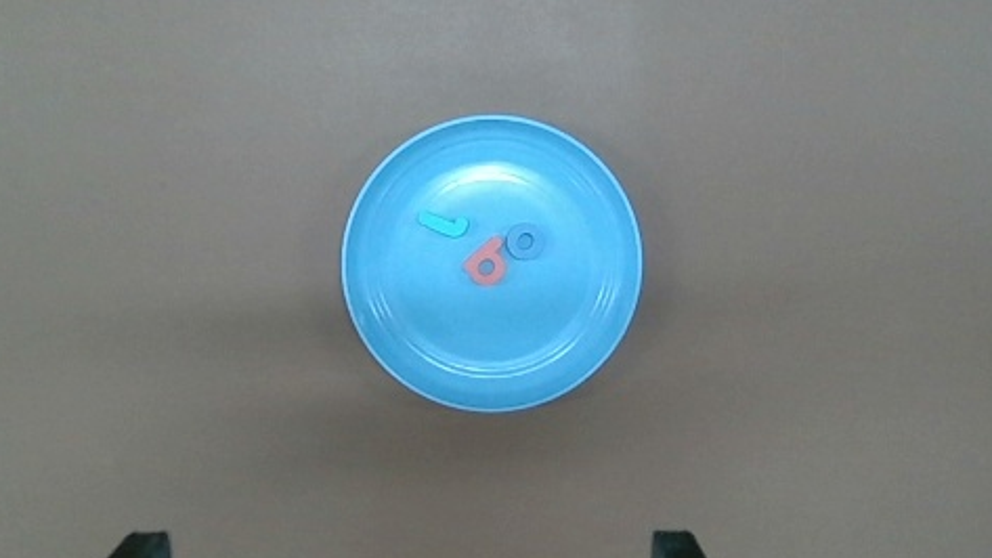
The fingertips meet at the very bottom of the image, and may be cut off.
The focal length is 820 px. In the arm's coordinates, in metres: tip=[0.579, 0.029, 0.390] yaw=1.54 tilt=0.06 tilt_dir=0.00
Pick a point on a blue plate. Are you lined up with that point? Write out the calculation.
Blue plate: pixel (493, 238)
Where the gripper would land: (450, 250)
Offset right in the picture ≈ 0.030 m
Offset up in the picture ≈ 0.008 m
Picture right, in the arm's axes = (cos(yaw), sin(yaw)) = (cos(1.54), sin(1.54)) = (0.031, 1.000)
Picture up, in the arm's axes = (-sin(yaw), cos(yaw)) = (-1.000, 0.031)
Move = offset right · picture right + offset up · picture up = 0.030 · (0.031, 1.000) + 0.008 · (-1.000, 0.031) = (-0.007, 0.030) m
Goal = tip + move = (0.579, 0.029) + (-0.007, 0.030) = (0.572, 0.059) m
Distance to move = √((-0.007)² + 0.030²) = 0.031 m
Lined up (within 0.02 m)? 0.031 ≥ 0.02, so no
